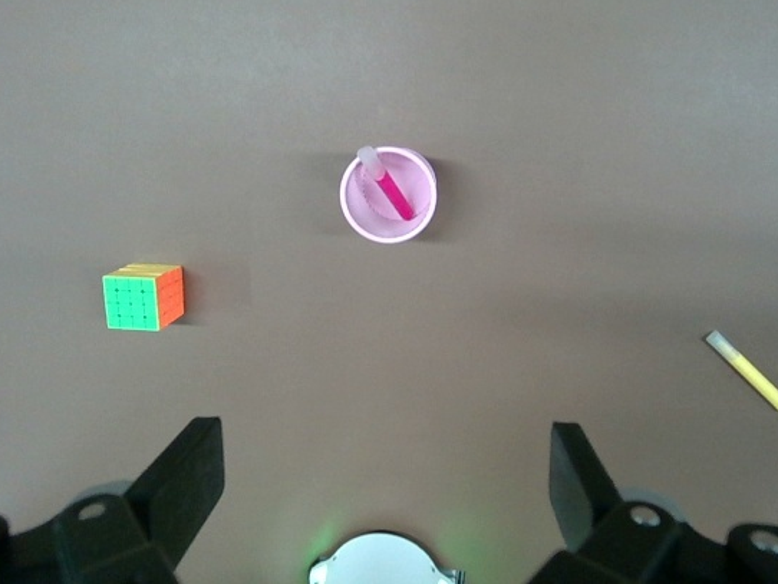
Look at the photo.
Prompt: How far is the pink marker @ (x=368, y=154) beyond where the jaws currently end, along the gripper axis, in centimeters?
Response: 34.9 cm

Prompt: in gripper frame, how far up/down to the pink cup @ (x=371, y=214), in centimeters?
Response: up 5.8 cm

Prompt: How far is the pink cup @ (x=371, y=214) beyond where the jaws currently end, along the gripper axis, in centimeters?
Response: 42.9 cm

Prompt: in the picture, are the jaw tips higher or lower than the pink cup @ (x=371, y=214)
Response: lower

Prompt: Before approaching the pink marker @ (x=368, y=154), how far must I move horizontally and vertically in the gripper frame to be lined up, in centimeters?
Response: left 3.8 cm; up 11.5 cm

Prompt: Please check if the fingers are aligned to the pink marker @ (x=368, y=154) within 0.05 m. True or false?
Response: false

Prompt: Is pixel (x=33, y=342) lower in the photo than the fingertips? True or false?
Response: false

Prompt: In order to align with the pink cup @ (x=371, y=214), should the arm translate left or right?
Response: left

